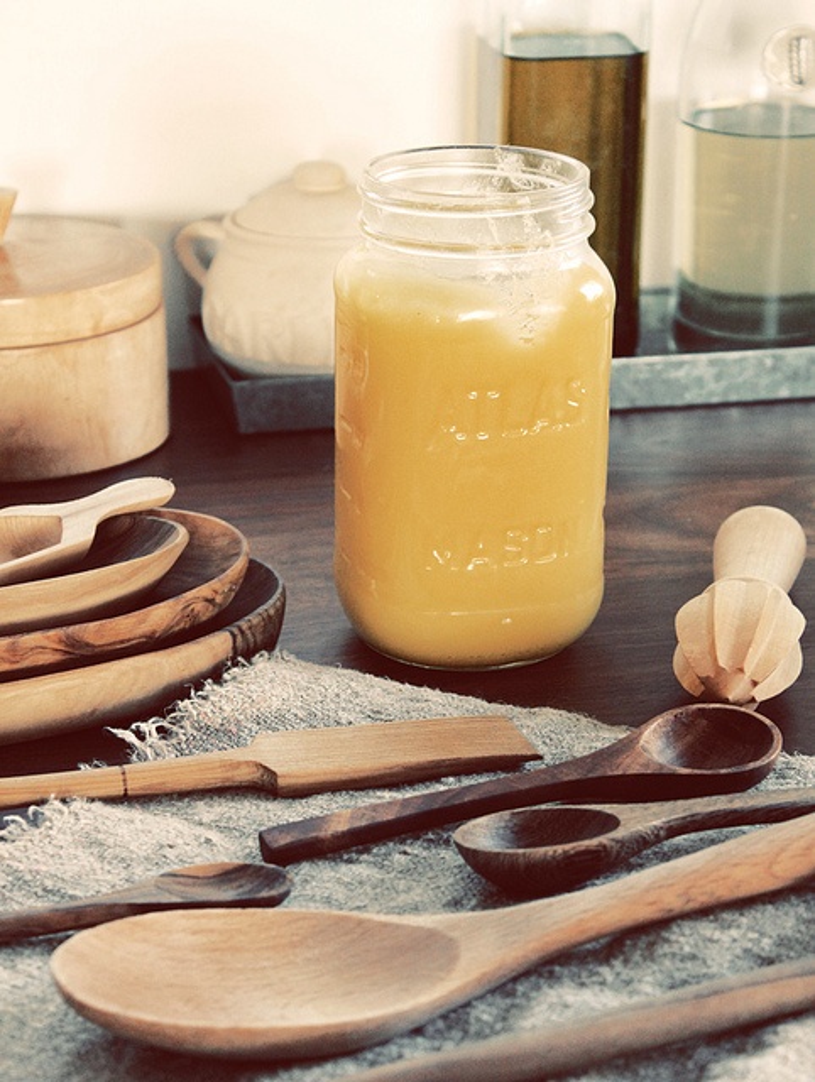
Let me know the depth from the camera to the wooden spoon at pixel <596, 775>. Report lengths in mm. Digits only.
708
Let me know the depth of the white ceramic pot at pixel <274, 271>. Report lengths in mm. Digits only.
1025
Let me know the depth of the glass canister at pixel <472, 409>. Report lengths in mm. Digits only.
769
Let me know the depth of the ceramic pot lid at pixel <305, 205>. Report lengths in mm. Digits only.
1037
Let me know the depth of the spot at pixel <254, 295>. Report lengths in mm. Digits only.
1029
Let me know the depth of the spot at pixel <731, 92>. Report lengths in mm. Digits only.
1073
